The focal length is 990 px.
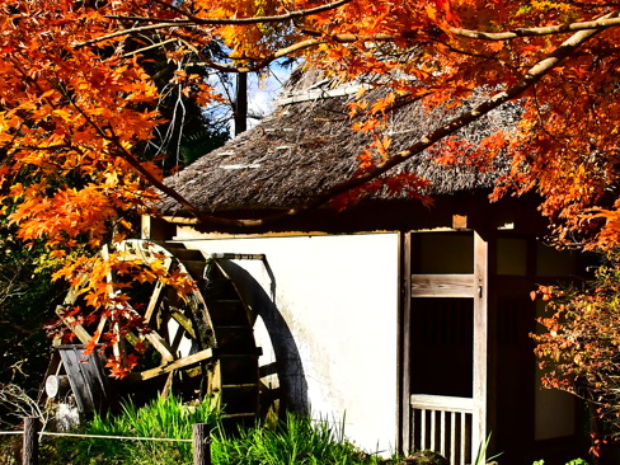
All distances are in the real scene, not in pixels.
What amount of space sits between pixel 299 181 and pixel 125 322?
267cm

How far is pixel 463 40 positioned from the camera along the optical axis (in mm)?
5081

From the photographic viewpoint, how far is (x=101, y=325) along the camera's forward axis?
11.5 meters

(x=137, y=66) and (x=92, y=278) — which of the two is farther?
(x=92, y=278)

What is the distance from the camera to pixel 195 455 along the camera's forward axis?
761cm

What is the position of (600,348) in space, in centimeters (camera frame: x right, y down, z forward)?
(236, 95, 784)

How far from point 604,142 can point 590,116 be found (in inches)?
15.7

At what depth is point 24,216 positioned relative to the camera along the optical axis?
798 centimetres

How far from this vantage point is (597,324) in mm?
7682

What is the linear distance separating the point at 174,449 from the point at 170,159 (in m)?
10.8

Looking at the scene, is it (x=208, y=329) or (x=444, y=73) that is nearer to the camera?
(x=444, y=73)

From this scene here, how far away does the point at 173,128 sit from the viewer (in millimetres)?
18669

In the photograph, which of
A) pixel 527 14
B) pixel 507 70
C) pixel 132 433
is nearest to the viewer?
pixel 507 70

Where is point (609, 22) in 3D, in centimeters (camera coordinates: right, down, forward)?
(128, -90, 413)

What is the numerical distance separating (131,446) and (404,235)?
3.29m

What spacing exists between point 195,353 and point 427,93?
608cm

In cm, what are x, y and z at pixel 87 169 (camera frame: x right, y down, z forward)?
(-139, -40, 652)

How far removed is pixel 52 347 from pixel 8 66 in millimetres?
7800

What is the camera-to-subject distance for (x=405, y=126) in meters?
10.3

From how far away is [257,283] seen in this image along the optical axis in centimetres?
1160

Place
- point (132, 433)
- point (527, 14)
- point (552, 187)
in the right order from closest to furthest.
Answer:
1. point (527, 14)
2. point (552, 187)
3. point (132, 433)

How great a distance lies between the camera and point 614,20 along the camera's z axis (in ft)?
13.6

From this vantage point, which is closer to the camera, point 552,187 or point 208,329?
point 552,187
